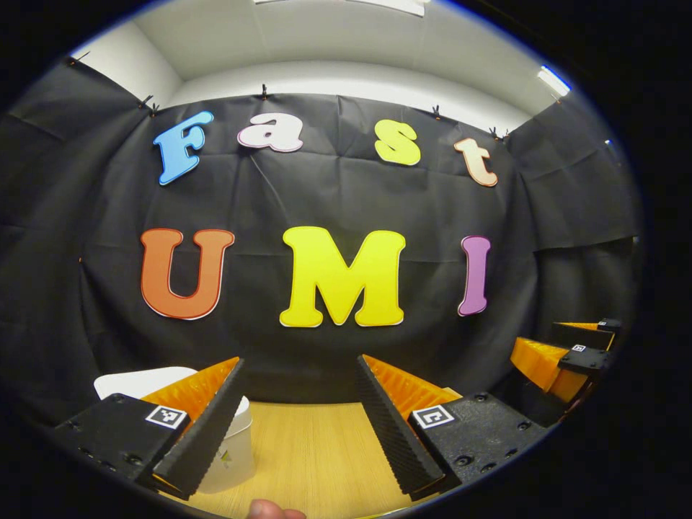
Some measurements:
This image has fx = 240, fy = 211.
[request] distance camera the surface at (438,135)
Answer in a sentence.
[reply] The camera is separated from the surface at (438,135) by 83.0 cm.
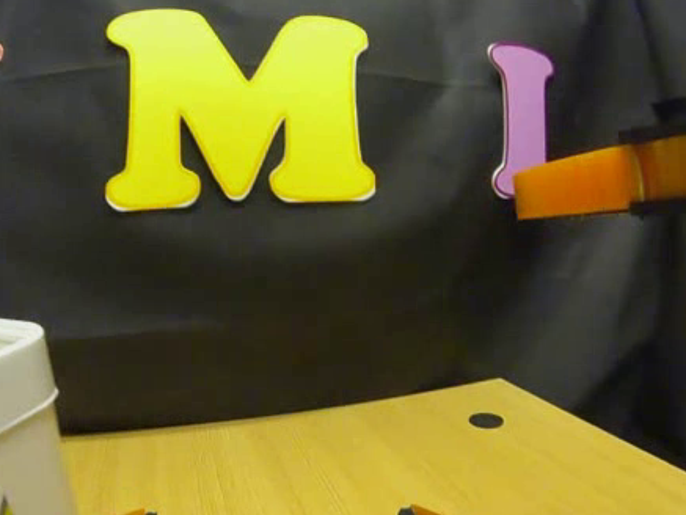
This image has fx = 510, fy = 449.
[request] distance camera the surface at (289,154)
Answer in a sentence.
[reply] The camera is separated from the surface at (289,154) by 64.0 cm.
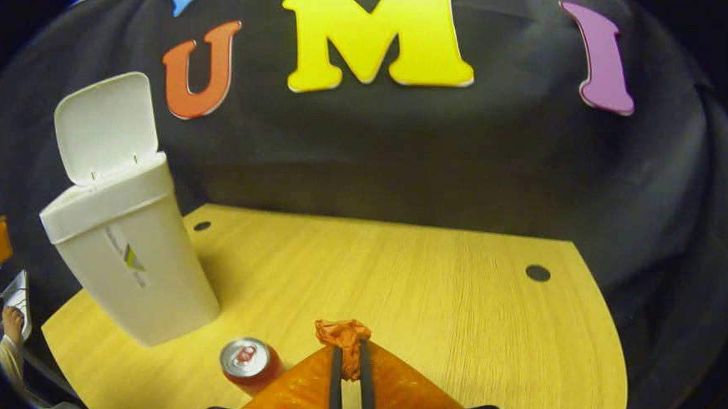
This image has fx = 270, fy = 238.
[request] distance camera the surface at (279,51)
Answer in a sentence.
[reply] The camera is separated from the surface at (279,51) by 44.9 cm.
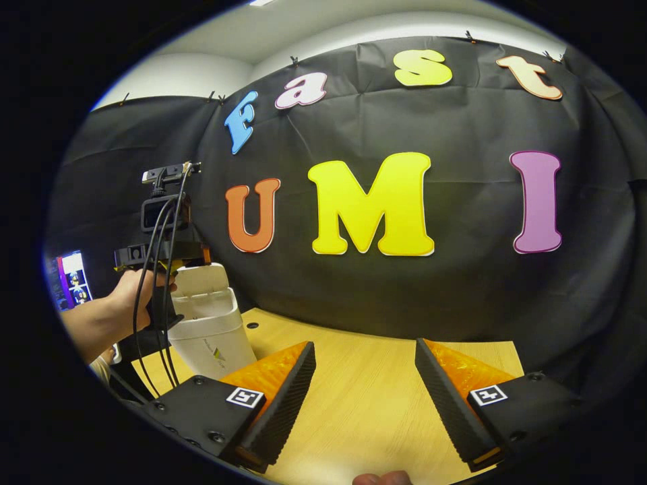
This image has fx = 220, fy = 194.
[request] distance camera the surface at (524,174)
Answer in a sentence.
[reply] The camera is separated from the surface at (524,174) by 32.4 cm.
